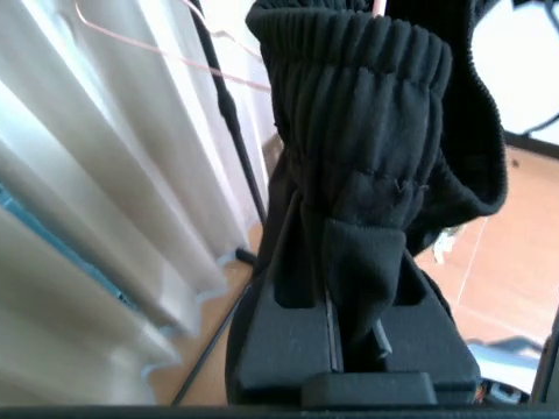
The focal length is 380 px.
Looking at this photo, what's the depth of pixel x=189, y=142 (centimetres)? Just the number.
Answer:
100.6
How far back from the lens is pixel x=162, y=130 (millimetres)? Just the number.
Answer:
943
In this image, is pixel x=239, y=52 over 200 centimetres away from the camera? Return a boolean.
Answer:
false
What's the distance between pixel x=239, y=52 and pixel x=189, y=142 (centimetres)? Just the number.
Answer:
28.9
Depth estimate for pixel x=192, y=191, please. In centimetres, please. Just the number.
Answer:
115.4
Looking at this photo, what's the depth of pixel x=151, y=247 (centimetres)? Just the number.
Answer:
110.0
